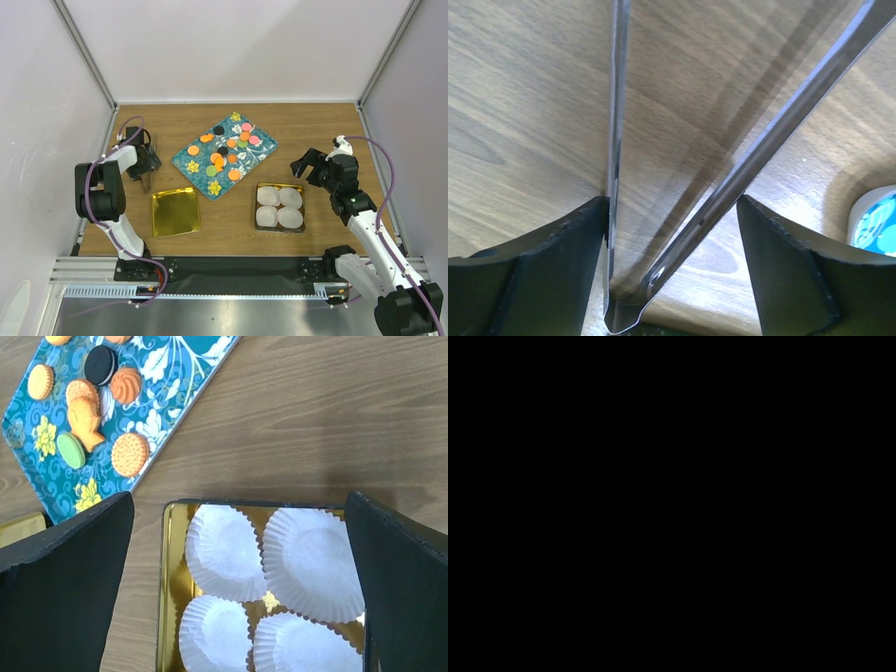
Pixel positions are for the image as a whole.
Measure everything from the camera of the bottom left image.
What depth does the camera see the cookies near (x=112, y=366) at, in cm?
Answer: 40.8 centimetres
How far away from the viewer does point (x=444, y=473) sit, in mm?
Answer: 246 millimetres
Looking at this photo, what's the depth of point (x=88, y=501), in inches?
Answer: 17.3 inches
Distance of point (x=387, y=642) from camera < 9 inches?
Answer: Yes
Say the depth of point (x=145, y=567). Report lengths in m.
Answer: 0.394 metres
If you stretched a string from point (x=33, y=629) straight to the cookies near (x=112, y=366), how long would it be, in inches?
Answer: 14.9 inches
